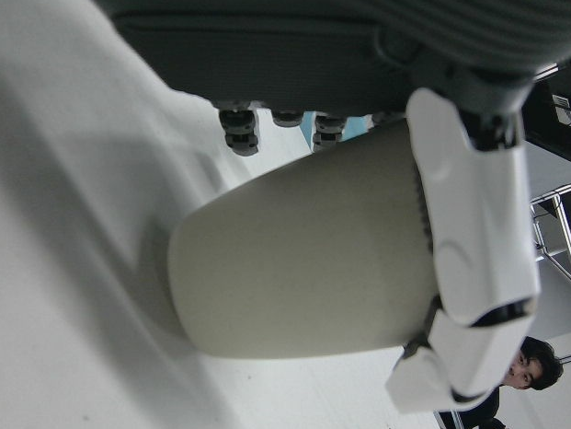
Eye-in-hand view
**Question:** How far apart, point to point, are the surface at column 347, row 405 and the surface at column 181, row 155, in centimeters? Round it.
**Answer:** 21 cm.

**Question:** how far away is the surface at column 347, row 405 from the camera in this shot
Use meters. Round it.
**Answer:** 0.31 m.

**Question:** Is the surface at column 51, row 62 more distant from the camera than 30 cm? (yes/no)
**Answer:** No.

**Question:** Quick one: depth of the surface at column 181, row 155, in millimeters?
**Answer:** 214 mm.

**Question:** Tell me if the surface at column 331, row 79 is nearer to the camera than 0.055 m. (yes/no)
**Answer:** No.

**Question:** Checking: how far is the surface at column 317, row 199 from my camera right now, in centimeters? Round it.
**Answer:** 11 cm.

